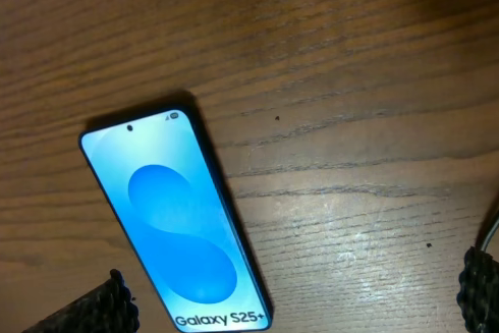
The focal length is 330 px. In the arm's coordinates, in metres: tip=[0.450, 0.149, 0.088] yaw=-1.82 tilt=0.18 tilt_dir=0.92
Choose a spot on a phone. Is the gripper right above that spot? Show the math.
Phone: pixel (149, 152)
Spot straight below the gripper: (314, 180)
Error right in the image ≈ -0.089 m
Error up in the image ≈ 0.014 m
Image right, in the arm's axes = (cos(yaw), sin(yaw)) = (cos(-1.82), sin(-1.82)) = (-0.247, -0.969)
Image up, in the arm's axes = (-sin(yaw), cos(yaw)) = (0.969, -0.247)
Move = error right × image right + error up × image up = -0.089 × (-0.247, -0.969) + 0.014 × (0.969, -0.247) = (0.036, 0.083) m
Goal = tip + move = (0.450, 0.149) + (0.036, 0.083) = (0.486, 0.232) m
Distance to move = √(0.036² + 0.083²) = 0.090 m
Lined up (within 0.02 m)? 0.090 ≥ 0.02, so no
